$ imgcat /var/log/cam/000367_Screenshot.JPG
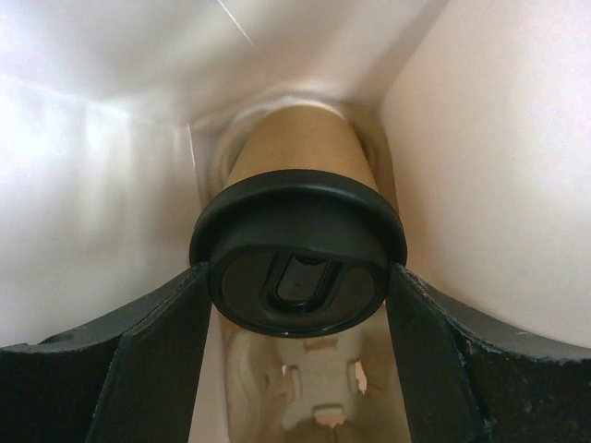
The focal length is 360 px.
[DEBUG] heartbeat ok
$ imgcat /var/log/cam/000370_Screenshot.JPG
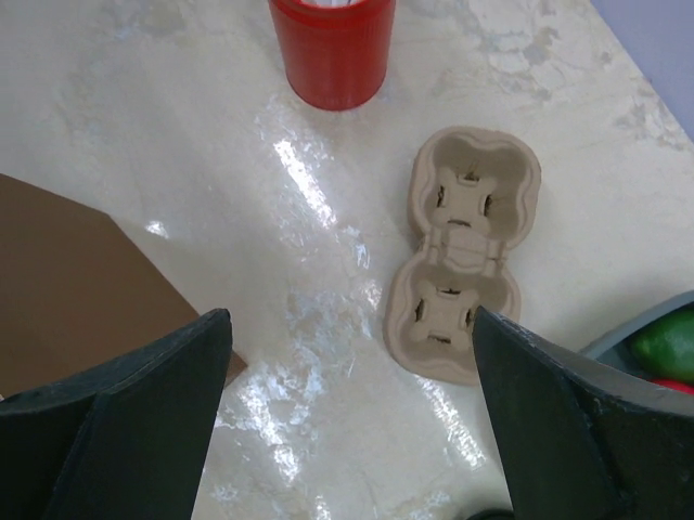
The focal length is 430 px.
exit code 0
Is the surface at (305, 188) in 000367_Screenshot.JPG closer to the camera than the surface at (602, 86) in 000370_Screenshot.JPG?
yep

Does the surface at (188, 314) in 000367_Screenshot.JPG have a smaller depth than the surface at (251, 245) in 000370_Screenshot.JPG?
yep

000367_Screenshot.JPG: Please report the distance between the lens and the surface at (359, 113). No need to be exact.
22 cm

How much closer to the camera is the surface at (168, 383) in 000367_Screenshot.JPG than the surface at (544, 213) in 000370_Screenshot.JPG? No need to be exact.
33 cm

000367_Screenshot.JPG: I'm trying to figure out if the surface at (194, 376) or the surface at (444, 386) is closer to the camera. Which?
the surface at (444, 386)

